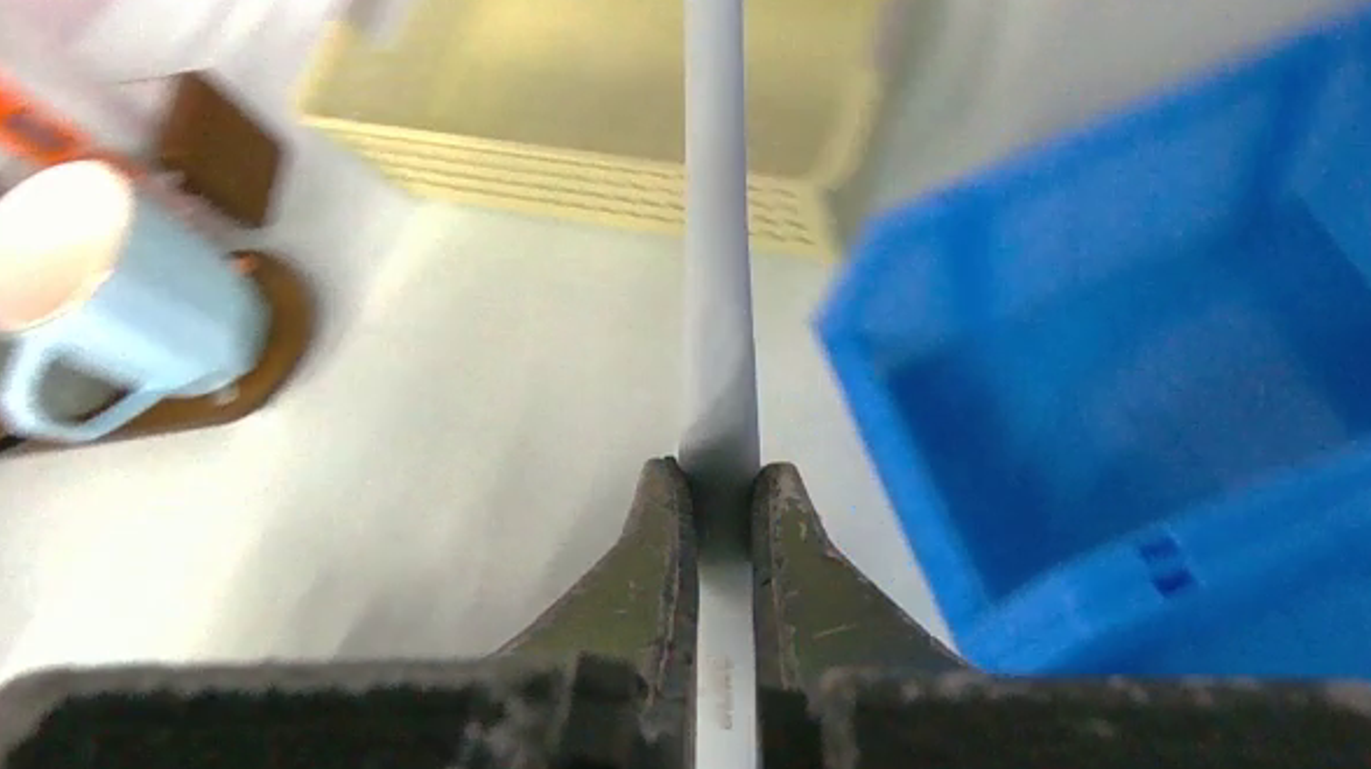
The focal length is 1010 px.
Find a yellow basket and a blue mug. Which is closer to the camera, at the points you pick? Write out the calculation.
Yellow basket: at (495, 75), depth ≈ 59.1 cm
Blue mug: at (110, 297), depth ≈ 42.6 cm
Depths: 42.6 < 59.1
Answer: blue mug
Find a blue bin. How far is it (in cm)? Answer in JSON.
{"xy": [1243, 355], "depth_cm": 41.7}
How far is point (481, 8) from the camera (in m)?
0.614
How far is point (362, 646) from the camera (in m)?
0.472
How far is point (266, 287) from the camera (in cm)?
53.4
